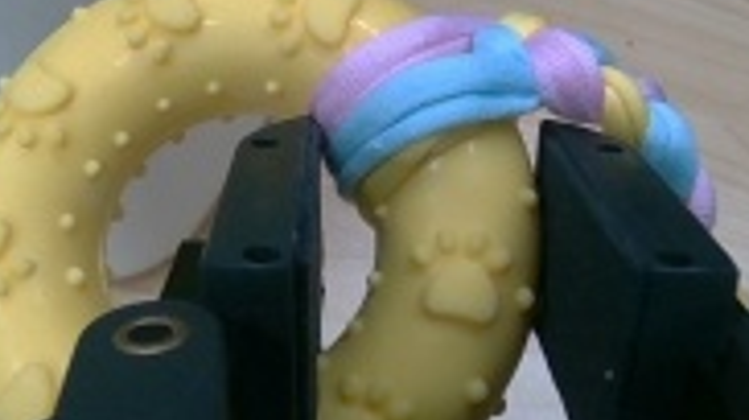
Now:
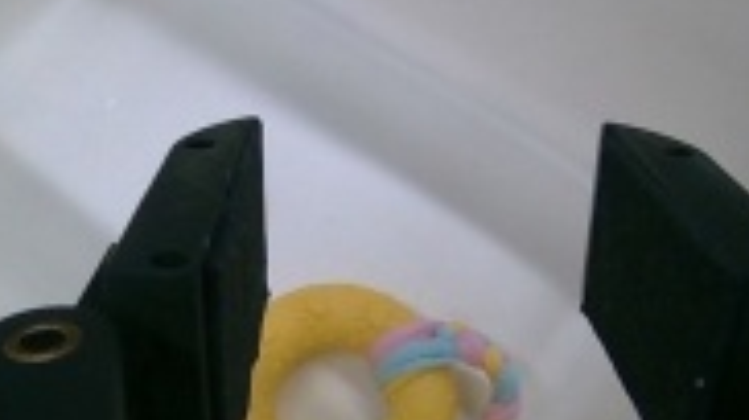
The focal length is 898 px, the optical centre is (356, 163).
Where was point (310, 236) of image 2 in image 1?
hidden
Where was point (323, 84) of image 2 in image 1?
out of view
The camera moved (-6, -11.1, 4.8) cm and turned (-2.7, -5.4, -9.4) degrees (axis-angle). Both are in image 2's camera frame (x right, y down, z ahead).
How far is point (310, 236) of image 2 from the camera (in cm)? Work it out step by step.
Same point in image 1: hidden, so can't triangulate
Depth by eye ~ 29.5 cm
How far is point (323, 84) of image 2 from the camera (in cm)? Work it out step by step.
Same point in image 1: out of view, so can't triangulate
Depth by eye ~ 32.1 cm
